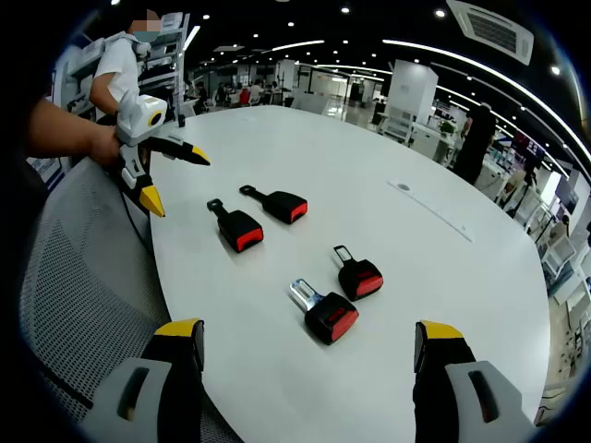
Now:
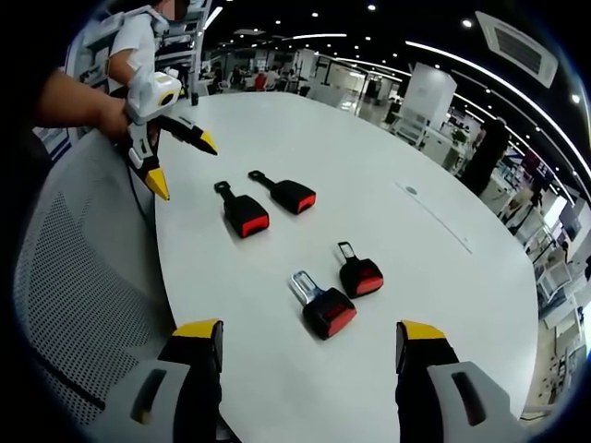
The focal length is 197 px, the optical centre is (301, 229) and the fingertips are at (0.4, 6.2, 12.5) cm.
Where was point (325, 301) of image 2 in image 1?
[326, 306]
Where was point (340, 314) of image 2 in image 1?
[342, 317]
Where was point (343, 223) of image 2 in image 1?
[338, 228]
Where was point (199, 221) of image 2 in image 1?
[194, 238]
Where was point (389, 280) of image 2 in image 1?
[388, 278]
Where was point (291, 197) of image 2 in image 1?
[283, 208]
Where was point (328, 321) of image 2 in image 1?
[330, 326]
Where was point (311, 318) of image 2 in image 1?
[313, 325]
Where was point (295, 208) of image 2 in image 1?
[288, 217]
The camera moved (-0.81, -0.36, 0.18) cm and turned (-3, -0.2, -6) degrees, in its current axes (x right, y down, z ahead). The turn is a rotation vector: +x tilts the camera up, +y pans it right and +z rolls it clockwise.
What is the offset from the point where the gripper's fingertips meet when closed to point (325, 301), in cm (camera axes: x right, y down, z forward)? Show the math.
Same point in image 1: (326, 306)
Lens distortion: small
Corrected for the turn = (326, 306) rotated by (3, 0.2, 6) degrees = (319, 297)
Shift in x = 319 - 325 = -6 px, too small to triangulate
Depth ≈ 21.6 cm
Right of the camera ≈ 2.8 cm
Down from the camera ≈ 8.3 cm
Offset = (right, down, depth) - fingertips = (2.8, 8.3, 21.6) - (0.4, 6.2, 12.5) = (2.4, 2.1, 9.1) cm
Would the fingertips close on that exact spot? no
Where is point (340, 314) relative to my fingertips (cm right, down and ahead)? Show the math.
Same point in image 1: (342, 317)
Lens distortion: small
Corrected for the turn = (342, 317) rotated by (3, 0.2, 6) degrees = (333, 309)
Shift in x = 333 - 340 = -7 px, too small to triangulate
Depth ≈ 20.4 cm
Right of the camera ≈ 4.4 cm
Down from the camera ≈ 9.5 cm
Offset = (right, down, depth) - fingertips = (4.4, 9.5, 20.4) - (0.4, 6.2, 12.5) = (4.0, 3.3, 7.9) cm
Would the fingertips close on that exact spot? no
